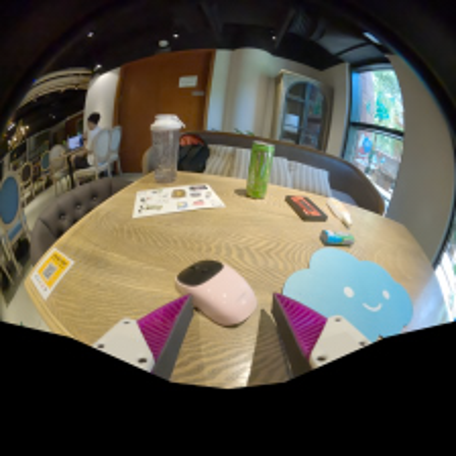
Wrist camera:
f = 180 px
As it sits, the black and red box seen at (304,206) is 1.7cm tall.
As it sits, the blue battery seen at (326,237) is 2.2cm tall.
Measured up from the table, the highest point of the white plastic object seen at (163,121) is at 21.6cm.
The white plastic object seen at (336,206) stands 2.0cm high.
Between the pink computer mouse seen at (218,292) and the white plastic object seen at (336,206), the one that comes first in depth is the pink computer mouse.
